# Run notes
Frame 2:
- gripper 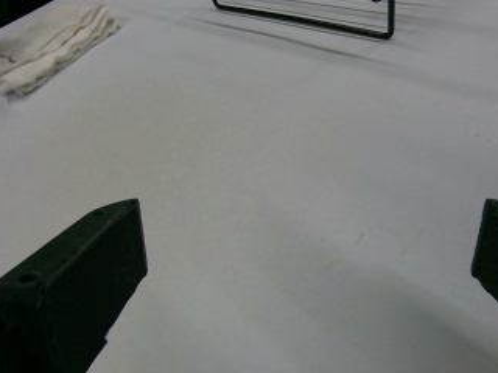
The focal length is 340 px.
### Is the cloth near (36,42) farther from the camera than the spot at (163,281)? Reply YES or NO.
YES.

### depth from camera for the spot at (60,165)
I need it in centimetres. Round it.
Estimated at 25 cm.

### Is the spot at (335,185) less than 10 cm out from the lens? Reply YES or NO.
NO.

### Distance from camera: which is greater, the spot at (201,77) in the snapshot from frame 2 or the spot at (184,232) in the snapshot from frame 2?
The spot at (201,77) in the snapshot from frame 2 is deeper.

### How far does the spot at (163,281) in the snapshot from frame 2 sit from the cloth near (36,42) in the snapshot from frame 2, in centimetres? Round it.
I get 40 cm.

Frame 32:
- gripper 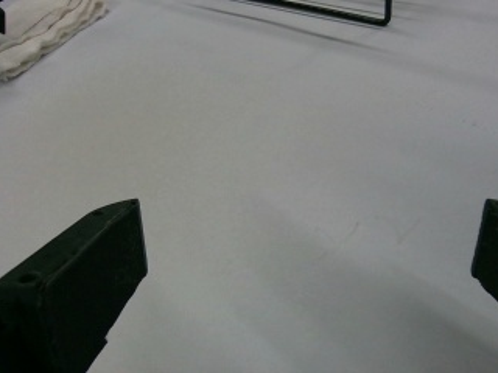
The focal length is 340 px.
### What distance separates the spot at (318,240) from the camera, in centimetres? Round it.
Roughly 15 cm from the viewpoint.

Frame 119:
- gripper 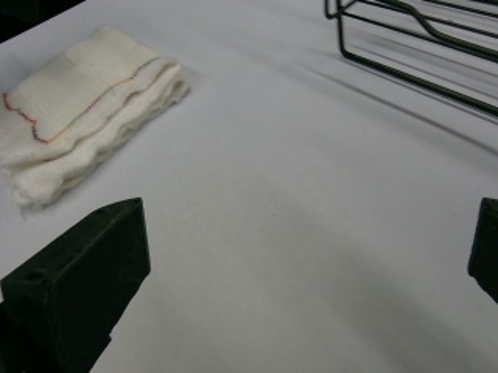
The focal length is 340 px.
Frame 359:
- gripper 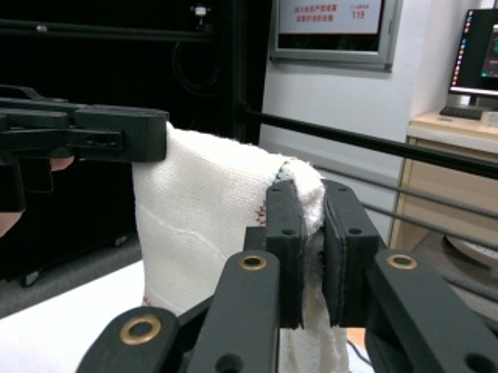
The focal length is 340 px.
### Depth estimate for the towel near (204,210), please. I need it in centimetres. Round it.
It's about 17 cm away.

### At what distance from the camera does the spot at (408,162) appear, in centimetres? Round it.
Roughly 135 cm.

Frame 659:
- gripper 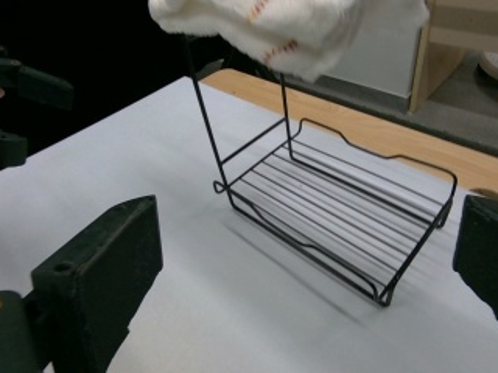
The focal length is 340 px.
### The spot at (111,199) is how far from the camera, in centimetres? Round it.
Estimated at 44 cm.

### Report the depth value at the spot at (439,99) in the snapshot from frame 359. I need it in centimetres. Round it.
145 cm or so.

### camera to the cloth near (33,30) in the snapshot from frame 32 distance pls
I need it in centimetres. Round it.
I'd estimate 38 cm.

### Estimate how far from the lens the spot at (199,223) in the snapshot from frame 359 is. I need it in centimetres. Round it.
The spot at (199,223) in the snapshot from frame 359 sits about 17 cm away.

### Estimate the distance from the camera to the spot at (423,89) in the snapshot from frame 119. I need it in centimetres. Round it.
Approximately 20 cm.

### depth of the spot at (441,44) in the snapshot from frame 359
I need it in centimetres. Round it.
The depth is 129 cm.

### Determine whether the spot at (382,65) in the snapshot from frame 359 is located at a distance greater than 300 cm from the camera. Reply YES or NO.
NO.

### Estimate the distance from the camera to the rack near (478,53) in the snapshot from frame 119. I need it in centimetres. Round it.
It's roughly 21 cm from the lens.

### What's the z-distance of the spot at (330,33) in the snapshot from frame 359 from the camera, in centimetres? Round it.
That's 141 cm.

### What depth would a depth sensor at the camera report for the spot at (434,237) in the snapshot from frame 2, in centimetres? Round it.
Somewhere near 13 cm.

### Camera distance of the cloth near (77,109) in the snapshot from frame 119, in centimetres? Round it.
Roughly 27 cm from the viewpoint.

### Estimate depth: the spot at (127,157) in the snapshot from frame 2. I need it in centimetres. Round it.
Roughly 23 cm.

